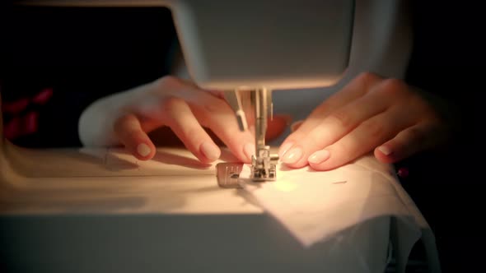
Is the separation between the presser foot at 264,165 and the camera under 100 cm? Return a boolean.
true
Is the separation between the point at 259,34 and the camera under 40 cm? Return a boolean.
false
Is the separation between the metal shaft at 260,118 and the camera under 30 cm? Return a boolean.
false
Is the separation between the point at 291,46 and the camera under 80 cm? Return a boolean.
true
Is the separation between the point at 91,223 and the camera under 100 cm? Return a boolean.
true
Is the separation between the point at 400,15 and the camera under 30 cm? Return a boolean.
false
